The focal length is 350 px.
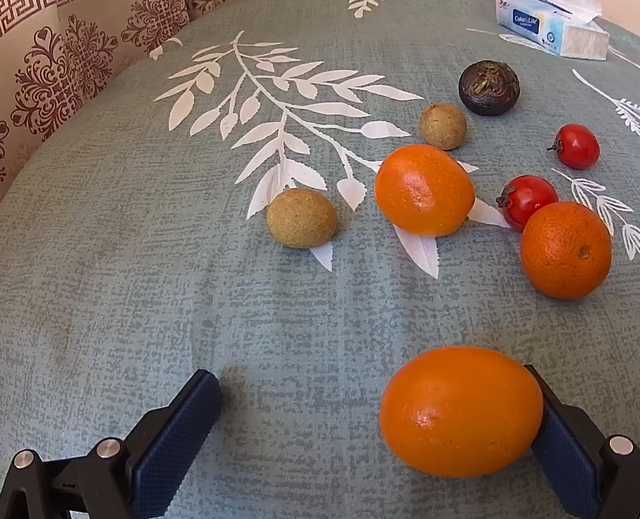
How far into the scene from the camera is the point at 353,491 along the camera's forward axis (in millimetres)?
89

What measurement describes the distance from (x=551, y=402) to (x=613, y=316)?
0.222 ft

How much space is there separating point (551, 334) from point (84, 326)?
19.5 cm

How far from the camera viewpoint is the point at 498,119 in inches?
7.94

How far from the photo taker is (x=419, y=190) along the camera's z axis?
13.1 cm

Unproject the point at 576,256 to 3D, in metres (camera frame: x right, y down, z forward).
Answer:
(0.090, -0.002, 0.101)

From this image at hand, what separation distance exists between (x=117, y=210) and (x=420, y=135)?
0.181m

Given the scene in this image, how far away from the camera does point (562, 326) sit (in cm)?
11.1

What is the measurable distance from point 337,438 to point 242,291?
0.221 feet

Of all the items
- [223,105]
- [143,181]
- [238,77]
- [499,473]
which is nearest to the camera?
[499,473]

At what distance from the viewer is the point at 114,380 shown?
4.61 inches

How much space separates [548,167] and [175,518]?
24.2 centimetres

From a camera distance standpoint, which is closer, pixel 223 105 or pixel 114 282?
pixel 114 282

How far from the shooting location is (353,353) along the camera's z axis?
11.7 centimetres

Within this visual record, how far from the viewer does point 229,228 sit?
0.532 feet

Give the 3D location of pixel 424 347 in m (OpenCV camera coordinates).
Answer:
(0.035, 0.030, 0.115)

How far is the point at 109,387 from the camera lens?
11.5cm

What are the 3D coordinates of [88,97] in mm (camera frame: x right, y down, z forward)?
(-324, -221, 371)

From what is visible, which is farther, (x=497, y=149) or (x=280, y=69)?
(x=280, y=69)

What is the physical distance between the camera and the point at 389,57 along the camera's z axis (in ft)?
0.871

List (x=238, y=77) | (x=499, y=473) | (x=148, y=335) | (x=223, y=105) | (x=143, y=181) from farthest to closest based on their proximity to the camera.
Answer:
(x=238, y=77) → (x=223, y=105) → (x=143, y=181) → (x=148, y=335) → (x=499, y=473)

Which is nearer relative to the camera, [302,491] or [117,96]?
[302,491]

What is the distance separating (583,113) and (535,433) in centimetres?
25.8
